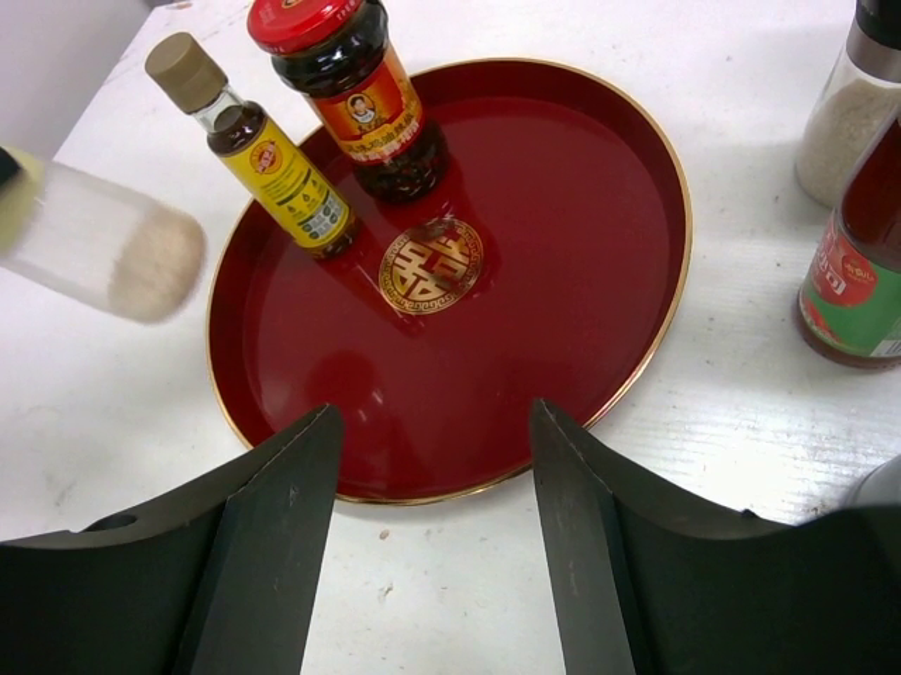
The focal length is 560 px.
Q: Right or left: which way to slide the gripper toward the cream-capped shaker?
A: Left.
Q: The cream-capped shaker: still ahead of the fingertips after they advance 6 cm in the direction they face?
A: Yes.
